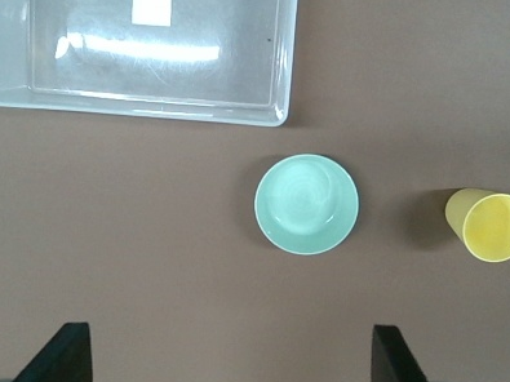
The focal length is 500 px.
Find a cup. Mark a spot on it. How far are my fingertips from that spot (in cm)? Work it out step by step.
Where the fingertips would meet: pixel (230, 357), depth ≈ 16.4 cm
Cup: pixel (492, 221), depth ≈ 57.1 cm
Ahead = object depth − fingertip depth = 57.1 − 16.4 = 40.7 cm
Right of the fingertips ≈ 27.4 cm
Down from the fingertips ≈ -0.1 cm
Straight-line distance = √(ahead² + right² + down²) = √(40.7² + 27.4² + (-0.1)²) = 49.1 cm
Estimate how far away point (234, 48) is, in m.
0.591
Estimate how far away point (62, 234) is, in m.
0.629
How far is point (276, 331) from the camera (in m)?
0.652
